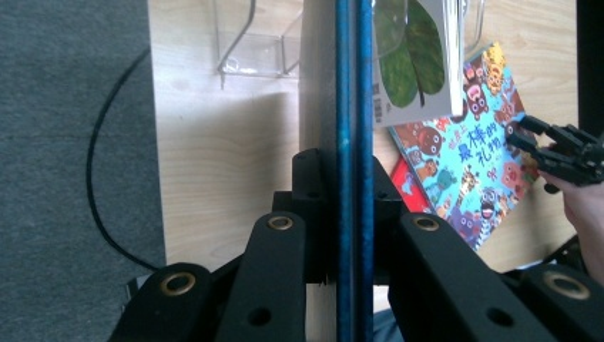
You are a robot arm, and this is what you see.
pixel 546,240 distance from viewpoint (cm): 60.4
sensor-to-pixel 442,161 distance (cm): 45.9
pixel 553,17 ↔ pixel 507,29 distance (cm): 14.5
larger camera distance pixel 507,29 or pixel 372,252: pixel 507,29
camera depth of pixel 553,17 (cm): 60.5
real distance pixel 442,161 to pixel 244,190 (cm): 29.5
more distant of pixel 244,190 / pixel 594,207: pixel 594,207
